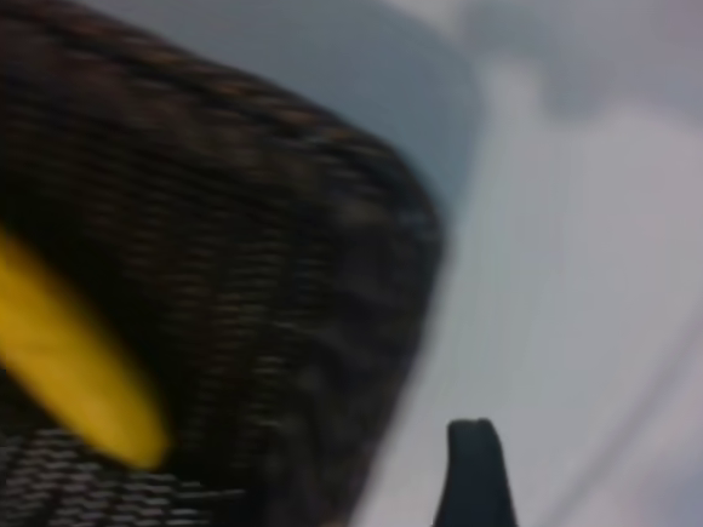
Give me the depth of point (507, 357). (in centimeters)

27 centimetres.

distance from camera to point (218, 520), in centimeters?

27 centimetres.

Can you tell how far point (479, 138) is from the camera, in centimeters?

25 centimetres.

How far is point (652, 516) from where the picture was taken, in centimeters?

27 centimetres.

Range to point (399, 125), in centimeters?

25 centimetres.

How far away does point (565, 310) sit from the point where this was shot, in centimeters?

26 centimetres.

